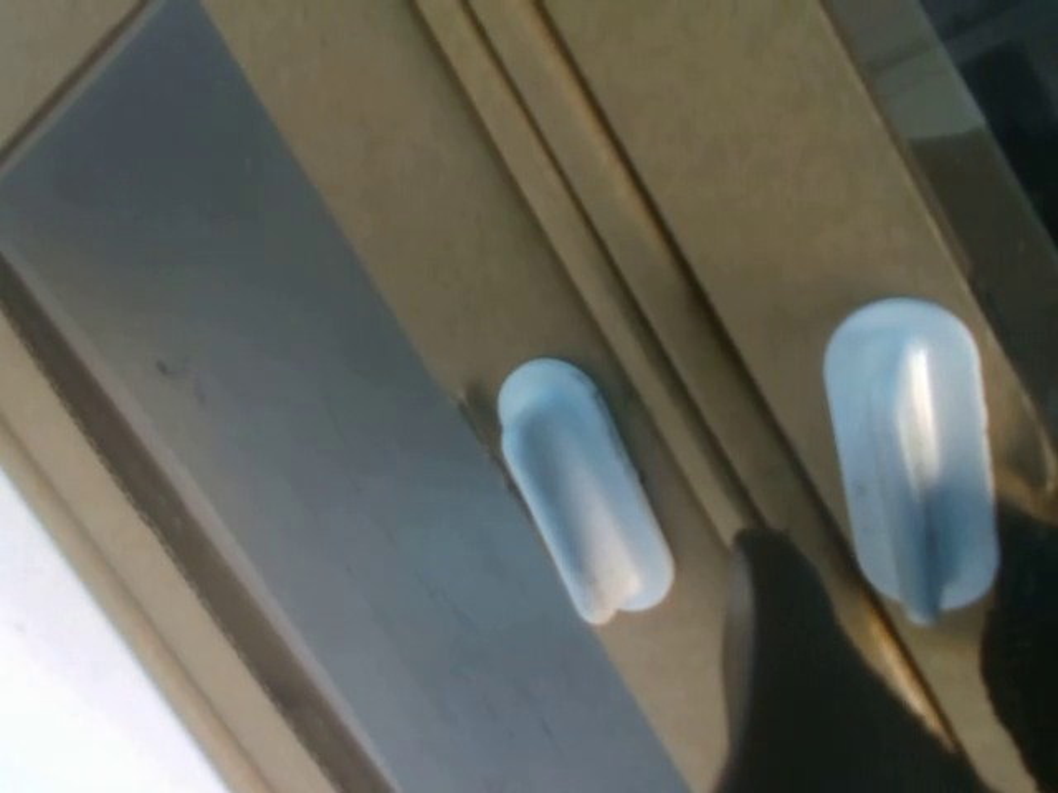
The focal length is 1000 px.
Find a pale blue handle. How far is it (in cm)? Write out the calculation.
Pixel: (911, 446)
Edges: (888, 300), (945, 610)
Size in the image = sqrt((945 - 888)^2 + (610 - 300)^2) = 315 px
Real size: about 3.7 cm
Distance = focal length * real size / size in the image = 1000 * 3.7 / 315 = 11.7 cm
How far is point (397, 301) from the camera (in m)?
0.133
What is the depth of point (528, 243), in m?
0.121
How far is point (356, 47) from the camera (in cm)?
12.0
